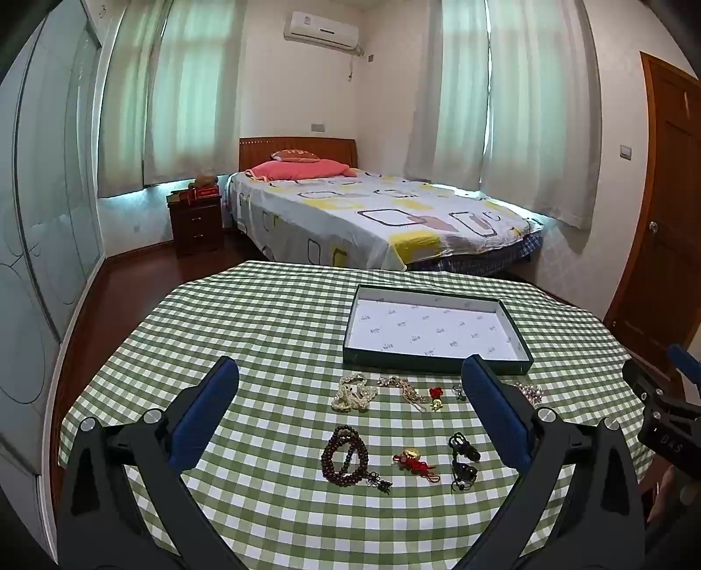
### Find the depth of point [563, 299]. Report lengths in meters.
1.493 meters

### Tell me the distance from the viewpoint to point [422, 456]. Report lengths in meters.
0.272 meters

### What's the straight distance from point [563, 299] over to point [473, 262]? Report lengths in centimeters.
108.8 centimeters

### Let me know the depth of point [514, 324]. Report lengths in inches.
18.5 inches

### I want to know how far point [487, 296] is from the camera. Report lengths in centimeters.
68.0 centimeters

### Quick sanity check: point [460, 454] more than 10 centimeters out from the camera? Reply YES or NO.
YES

